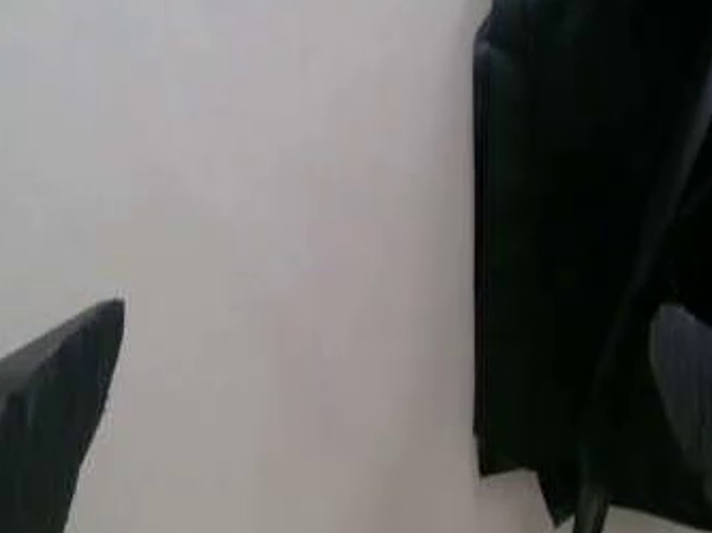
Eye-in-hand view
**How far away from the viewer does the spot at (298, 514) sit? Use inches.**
20.9

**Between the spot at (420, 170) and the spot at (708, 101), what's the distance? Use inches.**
6.8

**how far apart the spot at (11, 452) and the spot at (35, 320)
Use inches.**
17.2

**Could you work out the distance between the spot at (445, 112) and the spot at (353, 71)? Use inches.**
2.5

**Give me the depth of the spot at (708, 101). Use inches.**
14.9

